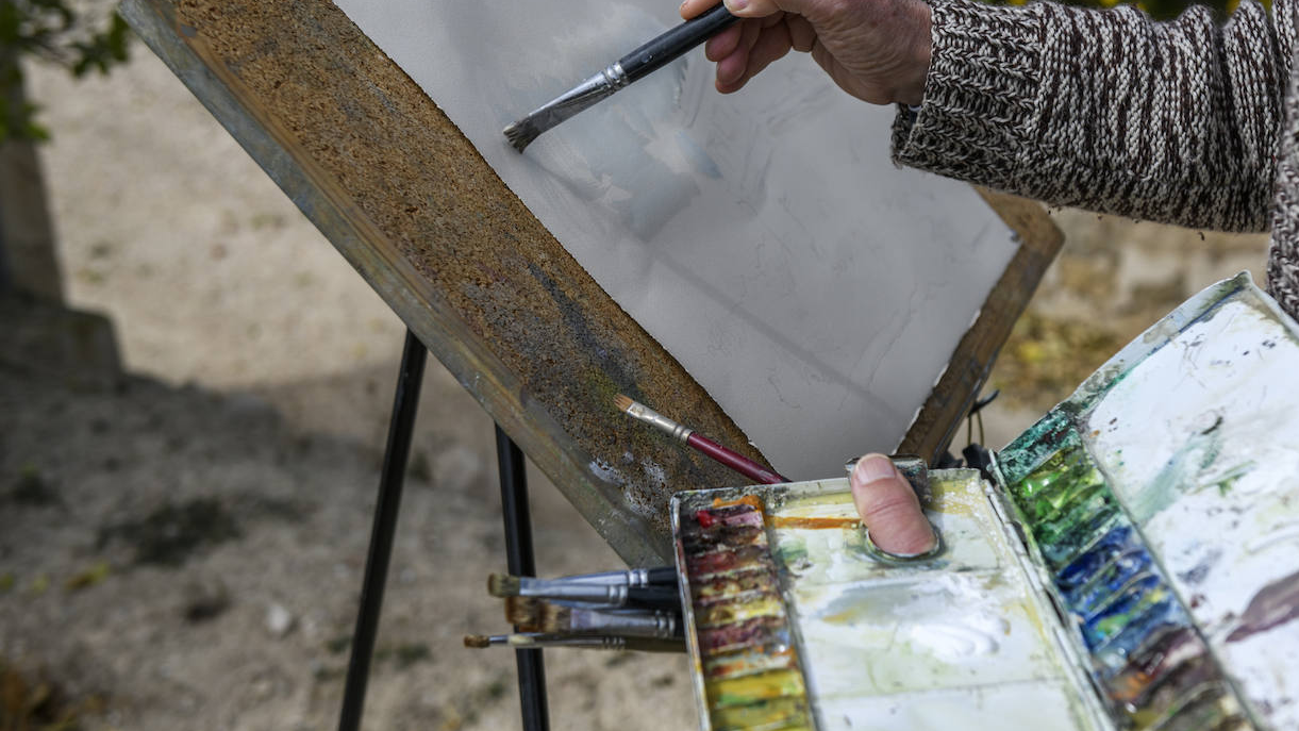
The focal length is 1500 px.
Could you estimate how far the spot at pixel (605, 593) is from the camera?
The range from the camera to the spot at pixel (605, 593) is 23.8 inches.
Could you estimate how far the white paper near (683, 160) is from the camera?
The range from the camera to the white paper near (683, 160) is 30.4 inches.
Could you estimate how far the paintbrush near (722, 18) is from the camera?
The range from the camera to the paintbrush near (722, 18) is 28.2 inches.
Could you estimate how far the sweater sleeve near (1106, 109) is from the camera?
The range from the camera to the sweater sleeve near (1106, 109) is 28.7 inches.
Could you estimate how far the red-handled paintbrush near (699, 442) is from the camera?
The range from the camera to the red-handled paintbrush near (699, 442) is 26.4 inches.
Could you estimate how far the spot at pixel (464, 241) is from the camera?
The range from the camera to the spot at pixel (464, 241) is 26.1 inches.
